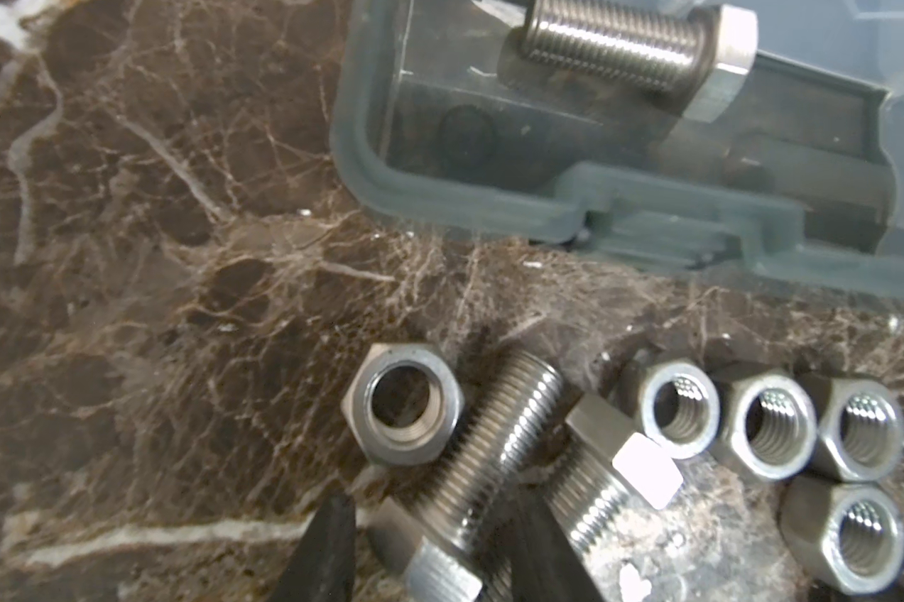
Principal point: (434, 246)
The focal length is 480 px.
Prompt: Along the camera's axes (x right, y down, z forward), how many millimeters is the silver threaded screw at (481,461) from the gripper's fingertips in x, in y, and in z? Make each value positive if it lies on that axis's positive side of the fingertips.
Response: (11, -9, 6)

Prompt: Determine the 3D coordinates of the silver nut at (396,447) in the camera frame, defined as x right, y down, z forward, and express them in millimeters.
Response: (-7, 39, 100)

